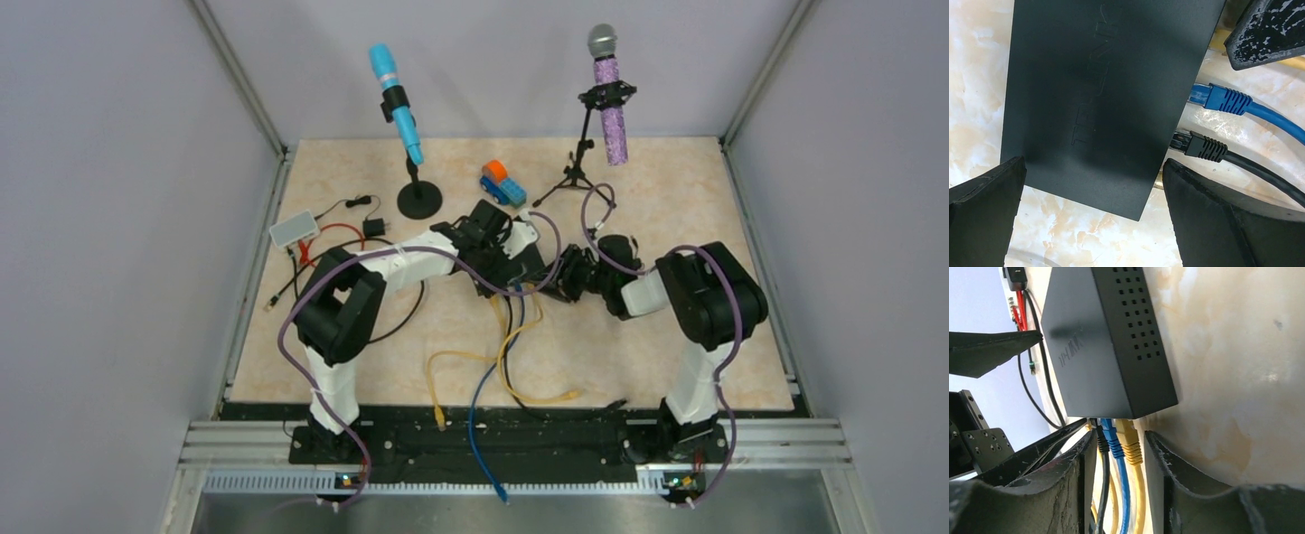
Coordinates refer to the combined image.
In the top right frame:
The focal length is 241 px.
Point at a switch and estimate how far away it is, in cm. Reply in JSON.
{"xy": [1090, 99], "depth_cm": 13.3}
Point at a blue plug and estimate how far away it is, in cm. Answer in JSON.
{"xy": [1221, 99], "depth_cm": 12.7}
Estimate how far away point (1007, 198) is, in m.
0.120
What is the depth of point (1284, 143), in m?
0.144
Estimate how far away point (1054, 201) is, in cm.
19.5
